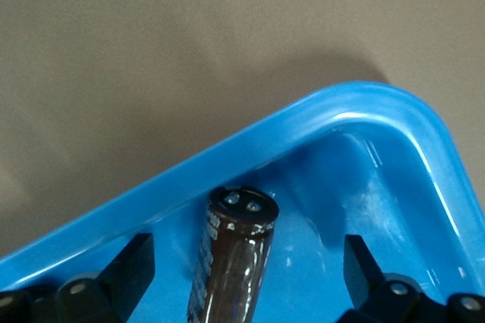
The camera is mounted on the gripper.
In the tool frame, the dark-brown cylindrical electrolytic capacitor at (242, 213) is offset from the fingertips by 0mm left, 34mm up and 37mm back.
